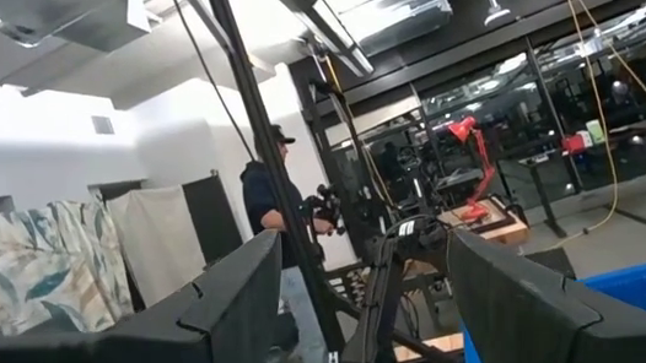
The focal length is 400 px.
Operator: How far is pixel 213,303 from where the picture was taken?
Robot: It's 6.5 cm away.
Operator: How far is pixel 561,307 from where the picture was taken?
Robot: It's 6.5 cm away.
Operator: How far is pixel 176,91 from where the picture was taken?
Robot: It's 455.2 cm away.
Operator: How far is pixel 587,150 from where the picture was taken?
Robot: It's 447.2 cm away.
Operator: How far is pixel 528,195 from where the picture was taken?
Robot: It's 490.1 cm away.
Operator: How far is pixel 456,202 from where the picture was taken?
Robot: It's 316.9 cm away.
